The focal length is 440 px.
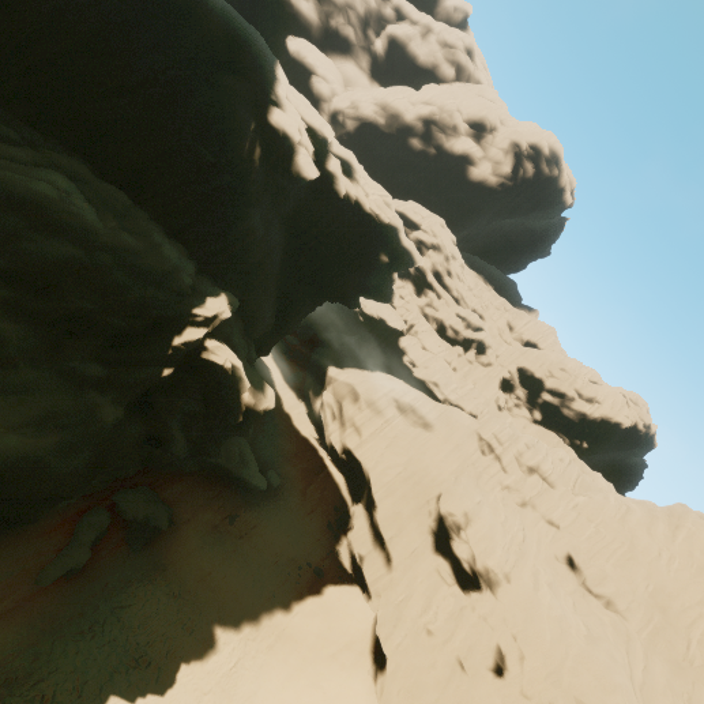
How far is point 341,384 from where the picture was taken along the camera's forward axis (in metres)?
42.4

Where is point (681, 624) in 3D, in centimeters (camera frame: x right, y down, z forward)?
(2021, 1675, 2733)

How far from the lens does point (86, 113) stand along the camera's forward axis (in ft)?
59.2

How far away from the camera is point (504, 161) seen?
73.1 meters

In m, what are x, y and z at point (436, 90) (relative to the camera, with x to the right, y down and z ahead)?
(14.06, -43.84, 74.53)

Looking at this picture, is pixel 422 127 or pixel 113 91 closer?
pixel 113 91

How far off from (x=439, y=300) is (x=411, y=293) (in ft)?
12.1

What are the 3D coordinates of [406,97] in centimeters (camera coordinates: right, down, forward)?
(890, -4208, 7323)

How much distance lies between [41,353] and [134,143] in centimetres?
1115

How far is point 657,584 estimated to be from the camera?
29.1 m

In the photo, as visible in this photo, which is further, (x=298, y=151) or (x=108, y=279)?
(x=298, y=151)

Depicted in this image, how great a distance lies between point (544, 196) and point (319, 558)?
7441cm

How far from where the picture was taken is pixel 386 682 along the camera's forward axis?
23236 mm

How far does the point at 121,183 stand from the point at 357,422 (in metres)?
26.4

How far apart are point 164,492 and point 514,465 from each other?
28.2m

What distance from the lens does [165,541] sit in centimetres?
2341

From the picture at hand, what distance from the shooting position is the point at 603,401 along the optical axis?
52.8 meters

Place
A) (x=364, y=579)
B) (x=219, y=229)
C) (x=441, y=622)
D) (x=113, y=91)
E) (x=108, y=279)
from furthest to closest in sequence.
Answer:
1. (x=364, y=579)
2. (x=441, y=622)
3. (x=219, y=229)
4. (x=113, y=91)
5. (x=108, y=279)

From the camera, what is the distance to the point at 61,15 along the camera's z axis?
1600 cm

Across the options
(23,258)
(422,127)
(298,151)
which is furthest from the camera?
(422,127)

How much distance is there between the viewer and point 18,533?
15963mm

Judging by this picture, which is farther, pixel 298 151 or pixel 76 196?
pixel 298 151

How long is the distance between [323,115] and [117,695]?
7406 centimetres
